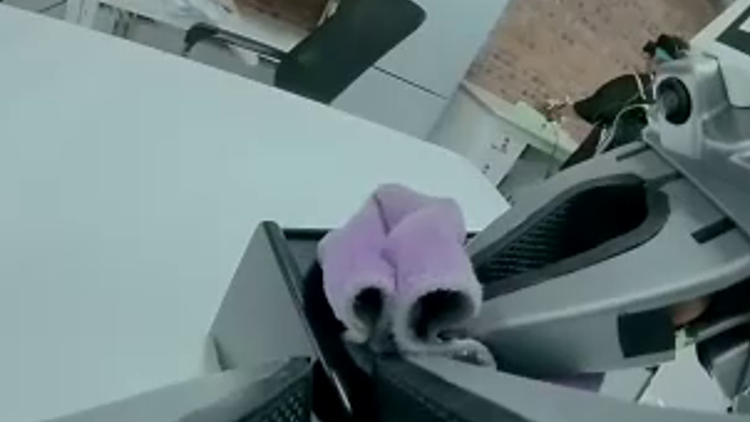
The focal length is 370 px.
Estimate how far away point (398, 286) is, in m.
0.10
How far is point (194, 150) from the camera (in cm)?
31.4
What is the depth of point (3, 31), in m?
0.31
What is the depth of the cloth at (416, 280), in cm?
10.2
